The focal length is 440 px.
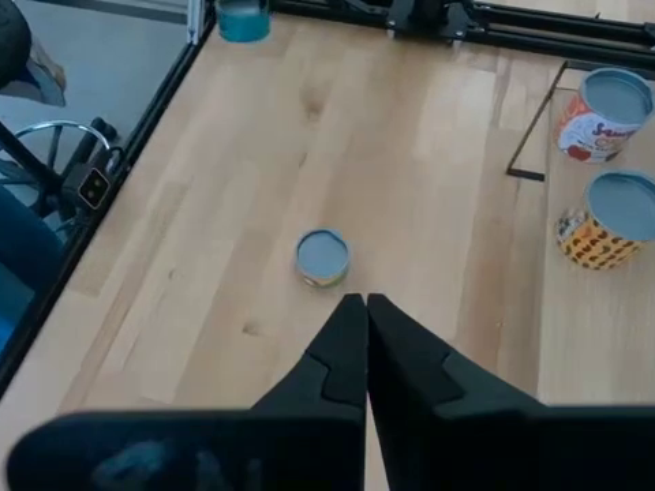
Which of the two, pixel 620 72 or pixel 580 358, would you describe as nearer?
pixel 580 358

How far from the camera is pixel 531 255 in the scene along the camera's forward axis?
54.3 centimetres

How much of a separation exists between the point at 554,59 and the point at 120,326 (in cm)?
73.5

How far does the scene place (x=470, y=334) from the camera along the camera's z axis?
50.2 centimetres

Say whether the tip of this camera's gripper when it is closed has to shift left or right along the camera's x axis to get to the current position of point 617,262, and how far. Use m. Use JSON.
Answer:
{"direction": "right", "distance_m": 0.228}

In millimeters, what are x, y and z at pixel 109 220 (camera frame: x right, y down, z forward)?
(-292, -34, 583)

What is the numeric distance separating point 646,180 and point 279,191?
15.81 inches

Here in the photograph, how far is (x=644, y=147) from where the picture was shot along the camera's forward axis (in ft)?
1.408

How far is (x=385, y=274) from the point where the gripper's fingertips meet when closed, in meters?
0.433

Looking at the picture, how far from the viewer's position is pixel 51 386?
48.8 cm

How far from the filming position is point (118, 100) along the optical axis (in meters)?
1.766

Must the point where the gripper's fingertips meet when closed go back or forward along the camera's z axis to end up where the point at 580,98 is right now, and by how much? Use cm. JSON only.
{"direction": "forward", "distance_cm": 28.0}

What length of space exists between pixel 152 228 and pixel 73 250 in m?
0.103

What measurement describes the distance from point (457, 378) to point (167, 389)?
482mm

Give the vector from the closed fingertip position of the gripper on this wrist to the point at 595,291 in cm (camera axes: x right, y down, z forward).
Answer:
(21.4, 2.0, 25.9)

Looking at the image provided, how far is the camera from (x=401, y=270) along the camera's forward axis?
540mm

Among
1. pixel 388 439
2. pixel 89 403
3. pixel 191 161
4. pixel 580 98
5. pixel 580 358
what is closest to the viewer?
pixel 388 439

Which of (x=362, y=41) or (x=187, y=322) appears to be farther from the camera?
(x=362, y=41)

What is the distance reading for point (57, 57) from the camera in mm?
1893

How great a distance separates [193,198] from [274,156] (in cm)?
12.8

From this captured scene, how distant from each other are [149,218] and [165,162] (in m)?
0.091

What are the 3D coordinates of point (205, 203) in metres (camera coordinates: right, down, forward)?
(-0.165, -0.056, 0.589)

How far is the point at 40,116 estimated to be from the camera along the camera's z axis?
165.5 centimetres

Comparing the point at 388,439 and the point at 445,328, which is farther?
the point at 445,328

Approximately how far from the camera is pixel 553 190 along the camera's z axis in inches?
16.24

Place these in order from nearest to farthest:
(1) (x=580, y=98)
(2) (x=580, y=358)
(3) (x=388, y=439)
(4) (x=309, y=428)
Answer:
1. (4) (x=309, y=428)
2. (3) (x=388, y=439)
3. (2) (x=580, y=358)
4. (1) (x=580, y=98)

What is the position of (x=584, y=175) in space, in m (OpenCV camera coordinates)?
(0.243, -0.067, 0.418)
